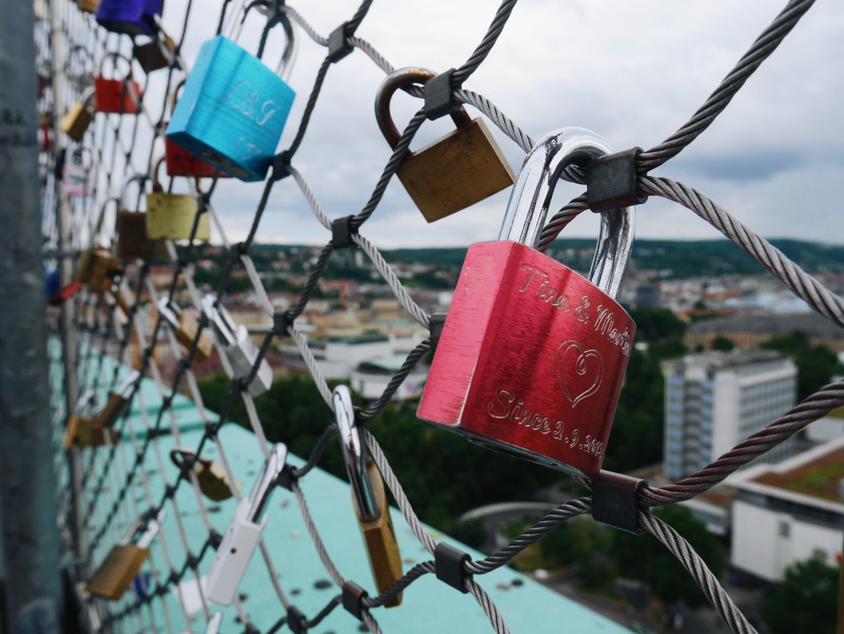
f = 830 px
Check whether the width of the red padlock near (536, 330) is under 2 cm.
no
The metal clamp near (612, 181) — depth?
18.8 cm
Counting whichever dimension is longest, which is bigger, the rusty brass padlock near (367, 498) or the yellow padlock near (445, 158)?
the rusty brass padlock
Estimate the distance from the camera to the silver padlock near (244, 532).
30.2 cm
